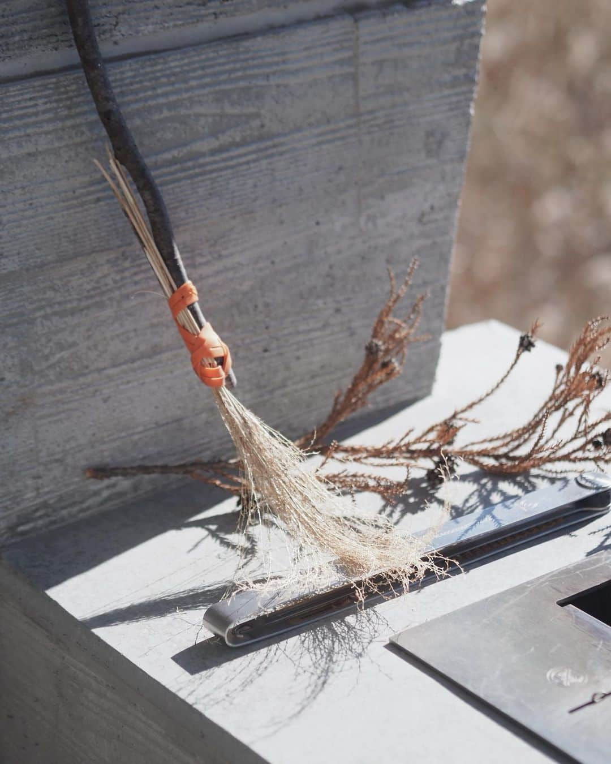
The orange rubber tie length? about 0.042 metres
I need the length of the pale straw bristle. about 0.193 metres
